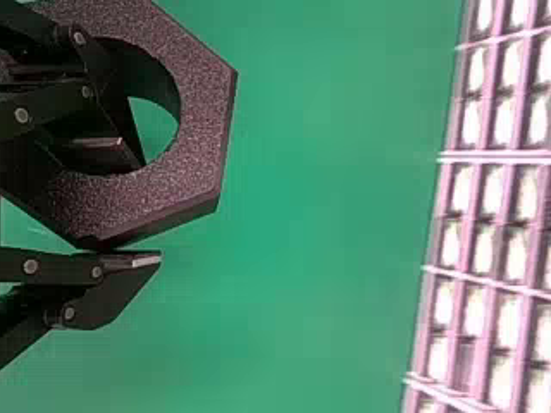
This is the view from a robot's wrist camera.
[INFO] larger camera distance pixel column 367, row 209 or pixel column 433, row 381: pixel column 433, row 381
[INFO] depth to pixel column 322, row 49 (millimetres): 356
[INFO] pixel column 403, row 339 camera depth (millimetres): 516
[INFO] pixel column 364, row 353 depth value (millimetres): 467
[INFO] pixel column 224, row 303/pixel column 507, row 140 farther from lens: pixel column 507, row 140
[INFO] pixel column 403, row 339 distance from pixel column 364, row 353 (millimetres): 86
